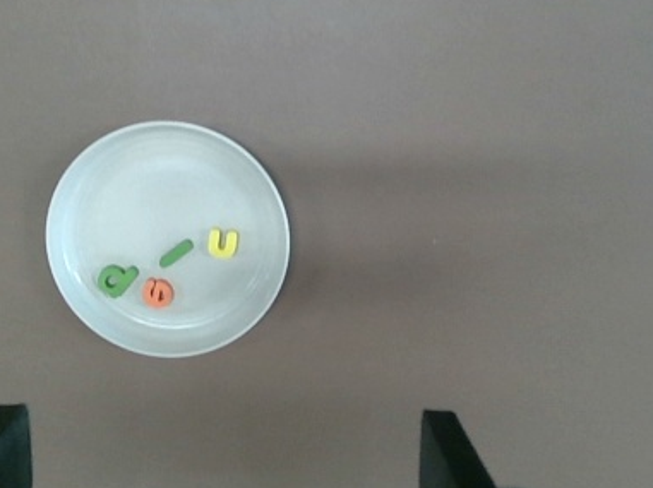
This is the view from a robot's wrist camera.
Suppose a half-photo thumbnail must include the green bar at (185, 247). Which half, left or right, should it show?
left
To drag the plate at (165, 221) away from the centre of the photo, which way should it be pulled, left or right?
left
